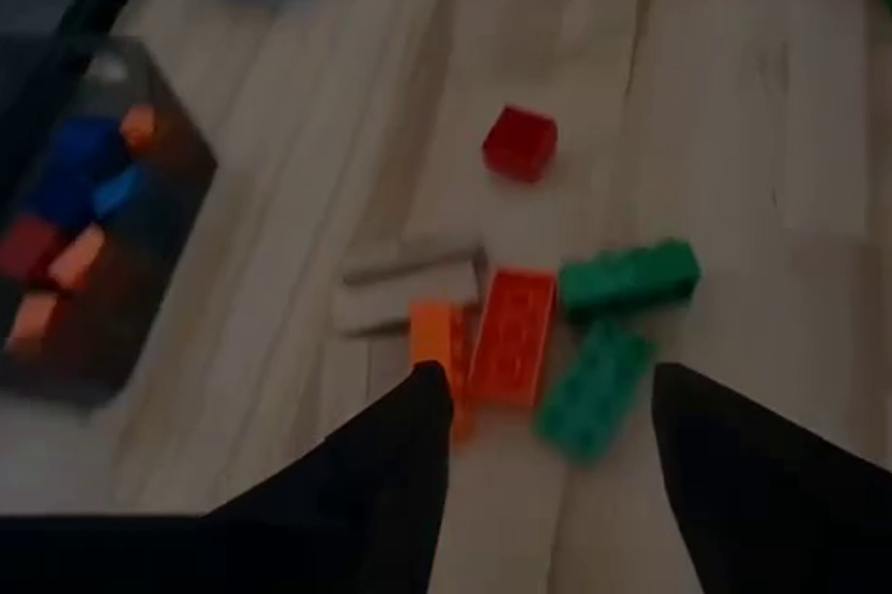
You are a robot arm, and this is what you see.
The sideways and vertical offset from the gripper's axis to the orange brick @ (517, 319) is 0.3 cm to the left and 5.7 cm down.
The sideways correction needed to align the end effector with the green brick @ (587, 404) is 2.8 cm to the right.
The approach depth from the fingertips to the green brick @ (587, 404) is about 14.4 cm.
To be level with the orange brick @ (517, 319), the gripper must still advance 17.2 cm.
